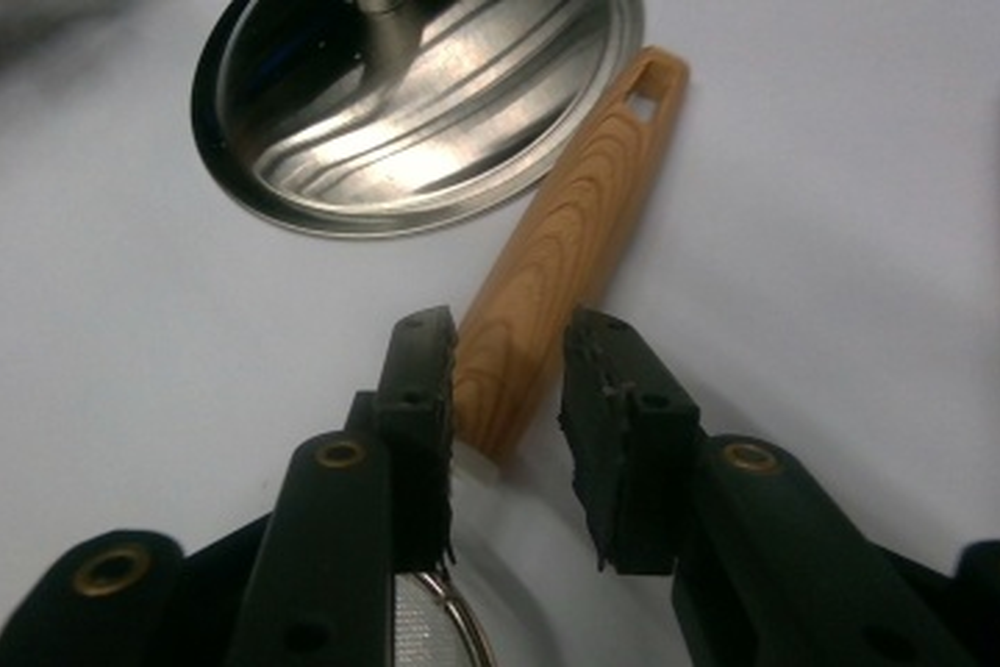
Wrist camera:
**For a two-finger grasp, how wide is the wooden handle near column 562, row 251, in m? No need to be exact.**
About 0.02 meters, judging by the image.

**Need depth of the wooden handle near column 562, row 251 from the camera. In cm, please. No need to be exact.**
Roughly 13 centimeters.

